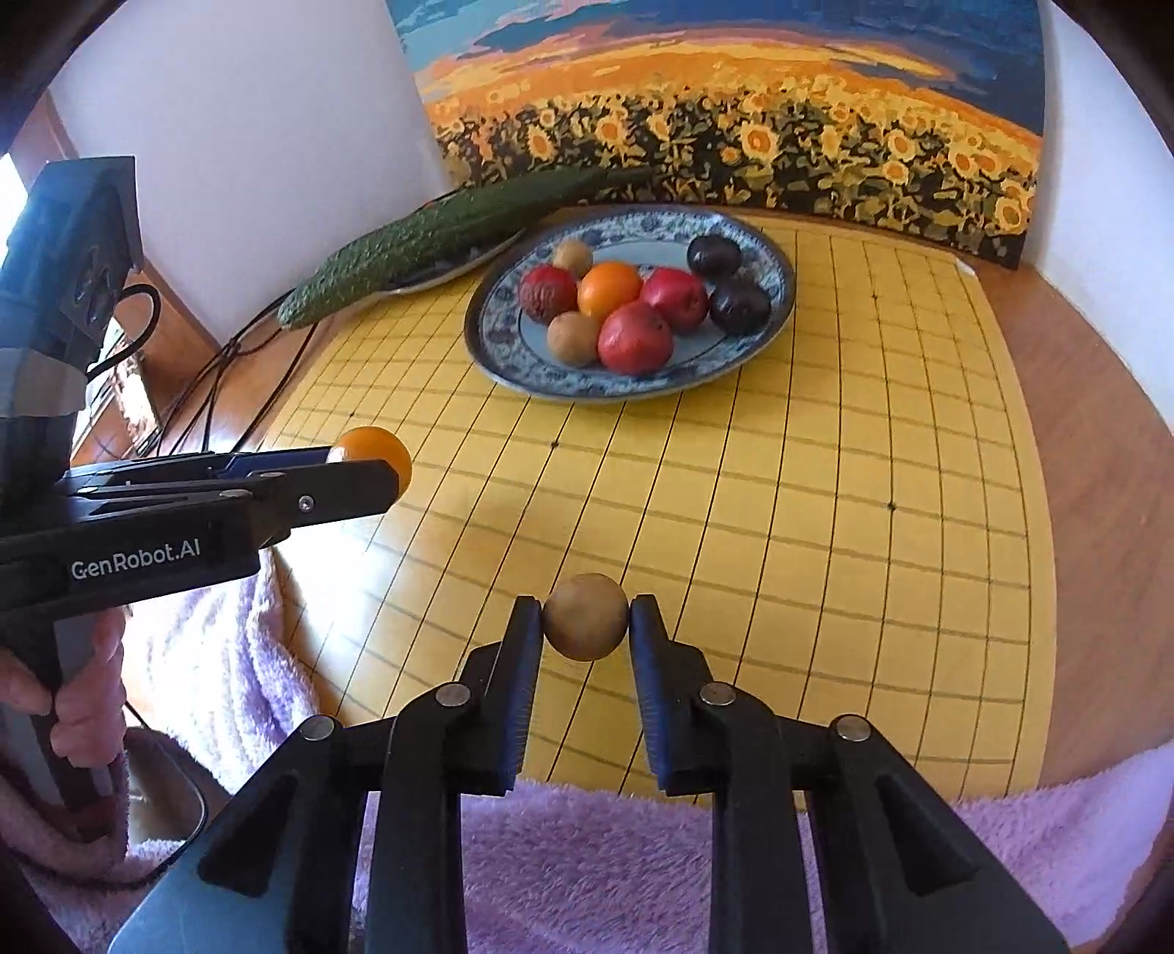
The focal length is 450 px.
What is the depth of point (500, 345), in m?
0.22
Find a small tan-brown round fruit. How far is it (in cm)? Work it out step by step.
Location: (585, 617)
Edge pixels: (584, 573), (584, 663)
Size in pixels = 663 - 573 = 90 px
Actual size: about 2.4 cm
Distance = focal length * actual size / size in pixels = 450 * 2.4 / 90 = 12.0 cm
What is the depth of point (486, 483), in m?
0.19
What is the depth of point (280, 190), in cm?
30.5
